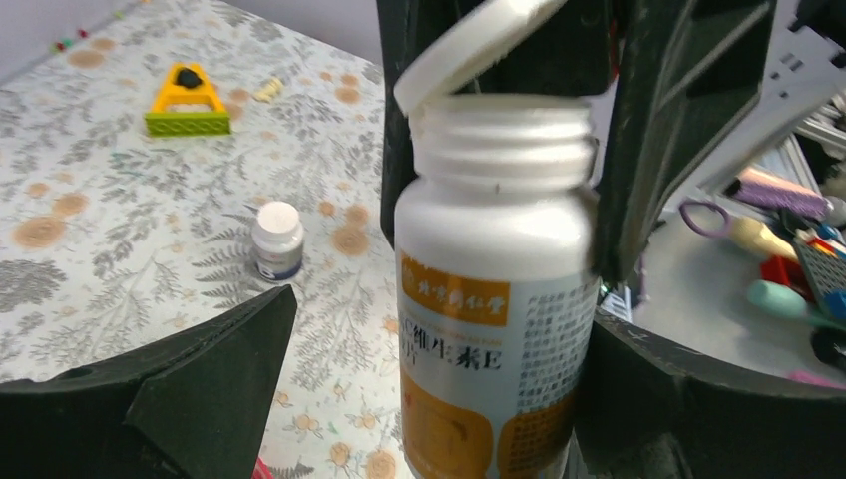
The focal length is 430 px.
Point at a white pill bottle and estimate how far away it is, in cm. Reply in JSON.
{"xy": [498, 288], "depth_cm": 8.3}
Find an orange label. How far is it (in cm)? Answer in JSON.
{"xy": [465, 298], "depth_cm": 8.5}
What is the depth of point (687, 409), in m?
0.07
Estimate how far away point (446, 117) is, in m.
0.08
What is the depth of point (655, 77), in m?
0.08
